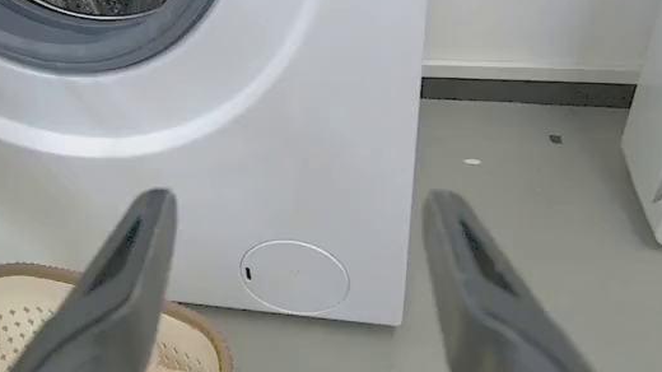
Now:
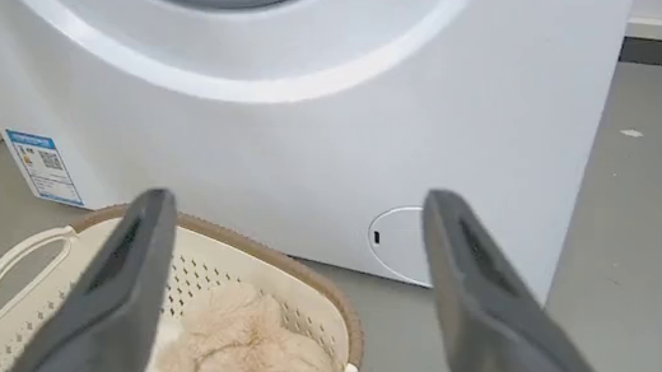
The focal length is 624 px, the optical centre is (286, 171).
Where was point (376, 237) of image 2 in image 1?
[247, 273]
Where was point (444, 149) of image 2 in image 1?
[290, 189]
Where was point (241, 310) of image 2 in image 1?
hidden
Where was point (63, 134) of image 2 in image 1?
out of view
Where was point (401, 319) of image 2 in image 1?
[270, 346]
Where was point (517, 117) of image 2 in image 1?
[350, 151]
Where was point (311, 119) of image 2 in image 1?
[174, 167]
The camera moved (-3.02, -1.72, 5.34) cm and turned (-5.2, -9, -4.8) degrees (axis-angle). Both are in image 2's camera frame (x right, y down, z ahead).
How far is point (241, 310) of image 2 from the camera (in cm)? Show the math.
In image 1: hidden, so can't triangulate
Depth by eye: about 49.5 cm
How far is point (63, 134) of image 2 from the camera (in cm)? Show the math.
In image 1: out of view, so can't triangulate
Depth by eye: about 67.7 cm
